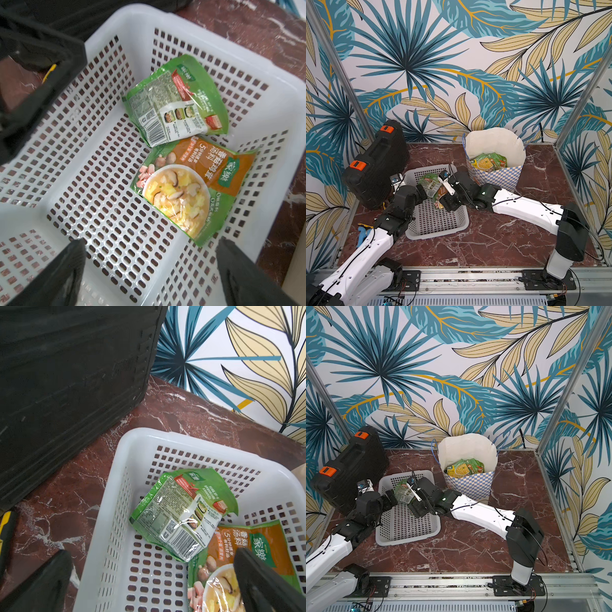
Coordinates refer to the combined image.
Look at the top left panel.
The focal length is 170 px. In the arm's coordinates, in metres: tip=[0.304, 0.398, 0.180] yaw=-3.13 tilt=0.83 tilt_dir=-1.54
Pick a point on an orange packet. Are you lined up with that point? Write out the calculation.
Orange packet: pixel (190, 183)
Spot straight below the gripper: (154, 231)
Offset right in the image: about 0.051 m
Offset up in the image: about 0.059 m
Image right, in the arm's axes = (cos(yaw), sin(yaw)) = (cos(-3.13), sin(-3.13)) = (-1.000, -0.012)
Image up, in the arm's axes = (-sin(yaw), cos(yaw)) = (0.012, -1.000)
Move = offset right * image right + offset up * image up = 0.051 * (-1.000, -0.012) + 0.059 * (0.012, -1.000) = (-0.050, -0.060) m
Target = tip + move = (0.304, 0.398) + (-0.050, -0.060) = (0.254, 0.338) m
Distance to move = sqrt((-0.050)^2 + (-0.060)^2) = 0.078 m
Lined up (within 0.02 m)? 0.078 >= 0.02, so no
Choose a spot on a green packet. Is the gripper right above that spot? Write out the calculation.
Green packet: pixel (174, 103)
Spot straight below the gripper: (154, 231)
Offset right in the image: about 0.031 m
Offset up in the image: about 0.167 m
Image right, in the arm's axes = (cos(yaw), sin(yaw)) = (cos(-3.13), sin(-3.13)) = (-1.000, -0.012)
Image up, in the arm's axes = (-sin(yaw), cos(yaw)) = (0.012, -1.000)
Move = offset right * image right + offset up * image up = 0.031 * (-1.000, -0.012) + 0.167 * (0.012, -1.000) = (-0.029, -0.167) m
Target = tip + move = (0.304, 0.398) + (-0.029, -0.167) = (0.275, 0.231) m
Distance to move = sqrt((-0.029)^2 + (-0.167)^2) = 0.169 m
Lined up (within 0.02 m)? 0.169 >= 0.02, so no
